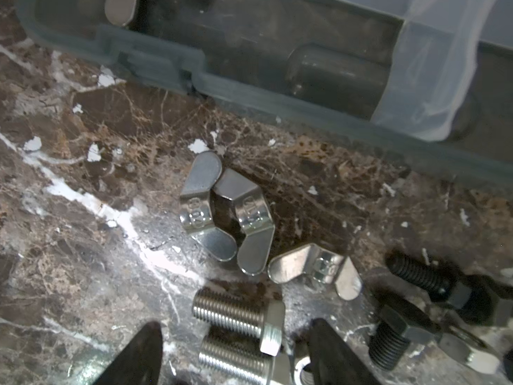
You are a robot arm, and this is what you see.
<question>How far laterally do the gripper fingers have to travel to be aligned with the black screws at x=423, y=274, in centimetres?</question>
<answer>9.3 to the right</answer>
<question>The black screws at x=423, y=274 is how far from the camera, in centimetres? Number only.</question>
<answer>11.8</answer>
